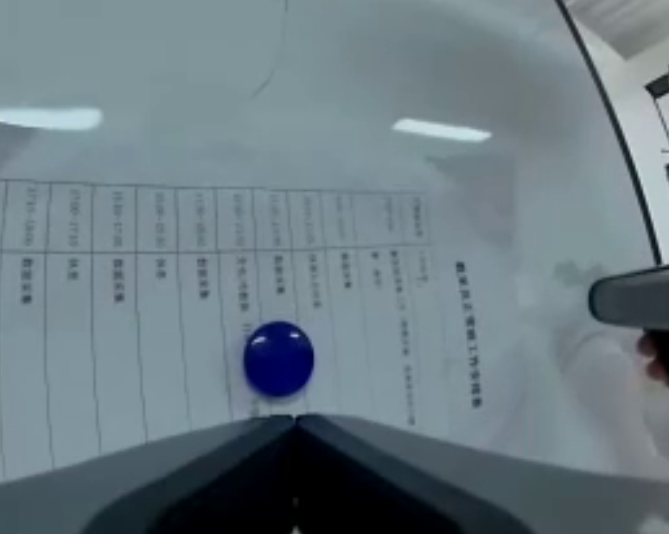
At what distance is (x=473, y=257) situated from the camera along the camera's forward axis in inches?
8.82

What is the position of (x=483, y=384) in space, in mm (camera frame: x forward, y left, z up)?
(210, -81, -65)

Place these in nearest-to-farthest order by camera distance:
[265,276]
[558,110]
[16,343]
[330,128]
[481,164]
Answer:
[16,343] < [265,276] < [330,128] < [481,164] < [558,110]

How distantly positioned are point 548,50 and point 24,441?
20.21 inches

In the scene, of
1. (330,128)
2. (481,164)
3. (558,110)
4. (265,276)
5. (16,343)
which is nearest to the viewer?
(16,343)

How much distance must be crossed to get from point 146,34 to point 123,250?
10.4 cm

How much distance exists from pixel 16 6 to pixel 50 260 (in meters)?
0.122

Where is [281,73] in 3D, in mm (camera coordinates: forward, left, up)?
(181, 25, 97)

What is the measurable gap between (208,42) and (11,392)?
172 millimetres

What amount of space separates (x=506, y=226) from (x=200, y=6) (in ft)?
0.734

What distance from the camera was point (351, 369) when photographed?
0.171 m

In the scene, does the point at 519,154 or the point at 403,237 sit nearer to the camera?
the point at 403,237

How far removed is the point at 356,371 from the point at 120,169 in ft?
0.426

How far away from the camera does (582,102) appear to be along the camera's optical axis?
377 mm

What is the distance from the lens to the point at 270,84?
17.7cm

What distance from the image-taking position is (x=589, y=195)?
0.328 m

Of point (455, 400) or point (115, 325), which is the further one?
point (455, 400)

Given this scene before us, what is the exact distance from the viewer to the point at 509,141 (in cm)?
27.3

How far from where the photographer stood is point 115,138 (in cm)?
13.5

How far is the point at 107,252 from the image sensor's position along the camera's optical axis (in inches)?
5.03

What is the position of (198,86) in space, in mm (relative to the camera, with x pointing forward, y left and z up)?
(157, 60, 81)

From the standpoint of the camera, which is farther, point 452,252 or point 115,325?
point 452,252

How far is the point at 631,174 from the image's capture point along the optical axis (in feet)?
1.353
